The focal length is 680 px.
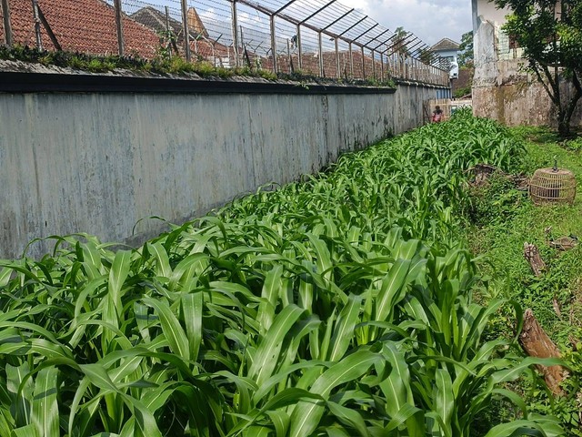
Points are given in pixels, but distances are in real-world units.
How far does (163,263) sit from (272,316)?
68cm

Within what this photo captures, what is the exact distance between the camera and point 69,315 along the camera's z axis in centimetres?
307

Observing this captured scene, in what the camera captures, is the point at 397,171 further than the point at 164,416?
Yes

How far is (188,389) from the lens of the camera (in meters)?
2.25

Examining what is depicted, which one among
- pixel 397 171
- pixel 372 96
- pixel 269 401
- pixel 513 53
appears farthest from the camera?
pixel 513 53

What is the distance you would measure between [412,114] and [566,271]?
17942 mm

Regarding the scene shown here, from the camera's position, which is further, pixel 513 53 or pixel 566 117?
pixel 513 53

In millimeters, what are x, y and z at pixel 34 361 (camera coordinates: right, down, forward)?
(-990, 552, 2625)

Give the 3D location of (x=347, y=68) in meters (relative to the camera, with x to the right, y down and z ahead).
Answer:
(1.28, -3.38, 15.40)

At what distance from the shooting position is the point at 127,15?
686 cm

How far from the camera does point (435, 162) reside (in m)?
9.59

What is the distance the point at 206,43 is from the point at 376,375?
6.67 meters

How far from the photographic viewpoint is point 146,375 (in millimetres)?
2479

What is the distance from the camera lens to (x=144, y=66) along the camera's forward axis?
6500mm

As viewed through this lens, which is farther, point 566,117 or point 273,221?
point 566,117

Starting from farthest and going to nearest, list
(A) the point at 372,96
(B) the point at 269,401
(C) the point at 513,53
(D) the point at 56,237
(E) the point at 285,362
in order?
(C) the point at 513,53, (A) the point at 372,96, (D) the point at 56,237, (E) the point at 285,362, (B) the point at 269,401

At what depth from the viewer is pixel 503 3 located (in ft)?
51.0

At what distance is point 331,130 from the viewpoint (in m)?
12.6

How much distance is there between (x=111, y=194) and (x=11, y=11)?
5.58 feet

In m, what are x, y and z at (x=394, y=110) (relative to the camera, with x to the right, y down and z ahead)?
(2.95, -3.08, 19.47)

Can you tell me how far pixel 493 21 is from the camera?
1044 inches

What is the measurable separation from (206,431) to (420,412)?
2.38ft

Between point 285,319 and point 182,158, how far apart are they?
4.67 metres
